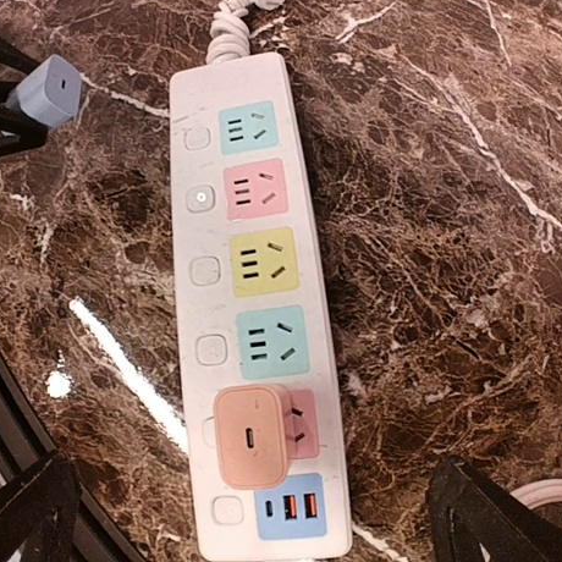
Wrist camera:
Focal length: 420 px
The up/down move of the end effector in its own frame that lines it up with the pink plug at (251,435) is 3.8 centimeters down.
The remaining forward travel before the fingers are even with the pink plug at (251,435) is 5.0 centimeters.
